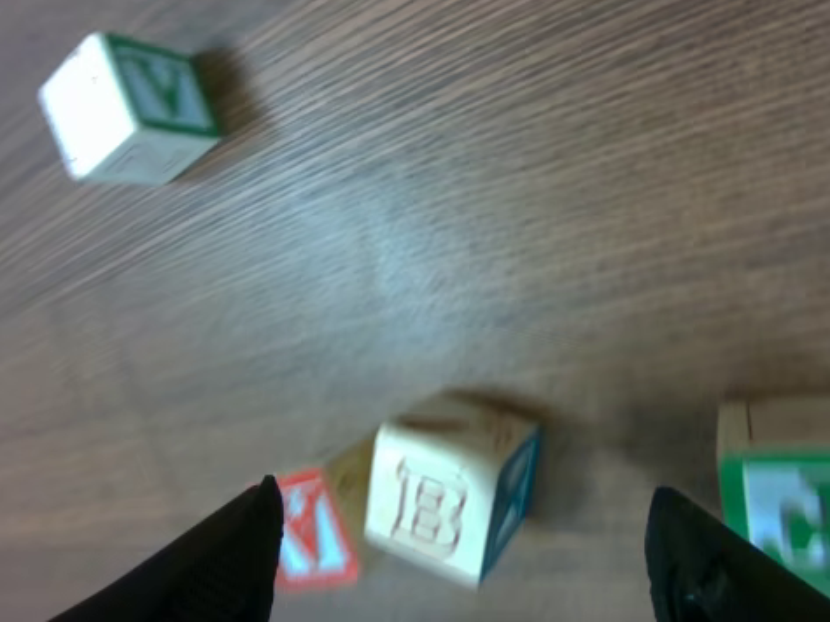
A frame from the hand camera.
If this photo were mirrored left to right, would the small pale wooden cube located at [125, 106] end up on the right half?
yes
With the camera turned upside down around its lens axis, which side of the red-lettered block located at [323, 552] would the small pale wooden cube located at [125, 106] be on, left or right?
right
